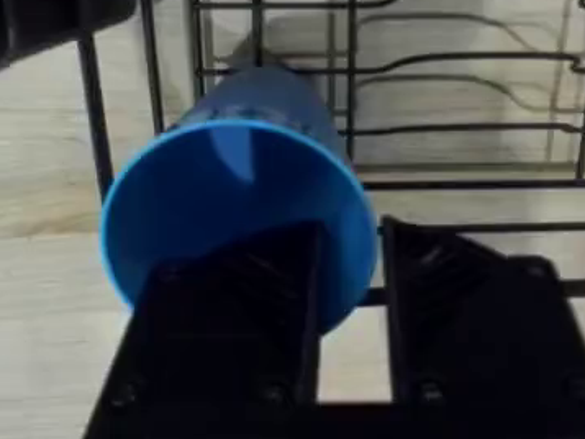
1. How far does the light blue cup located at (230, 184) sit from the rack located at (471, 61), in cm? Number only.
12.8
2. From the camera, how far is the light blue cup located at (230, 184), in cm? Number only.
23.1
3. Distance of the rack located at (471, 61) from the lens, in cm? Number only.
26.8
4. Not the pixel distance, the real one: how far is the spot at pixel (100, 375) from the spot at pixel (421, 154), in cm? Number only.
20.6
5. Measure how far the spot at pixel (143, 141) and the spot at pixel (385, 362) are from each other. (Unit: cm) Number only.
17.5
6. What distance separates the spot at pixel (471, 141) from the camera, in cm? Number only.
28.4
